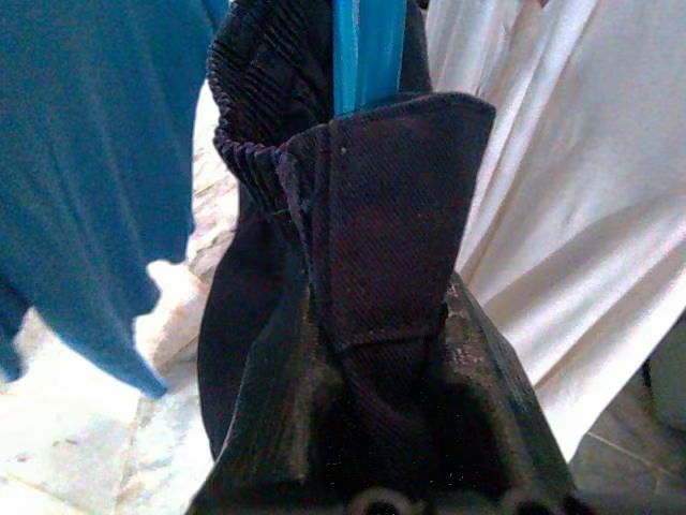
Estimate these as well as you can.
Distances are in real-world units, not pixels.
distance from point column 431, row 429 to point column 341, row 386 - 1.5cm
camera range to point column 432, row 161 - 6.0cm
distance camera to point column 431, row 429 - 6.3cm
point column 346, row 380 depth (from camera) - 6.2cm
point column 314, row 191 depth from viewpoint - 6.1cm
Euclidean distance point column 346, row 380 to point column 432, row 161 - 3.3cm
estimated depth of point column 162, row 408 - 76.6cm
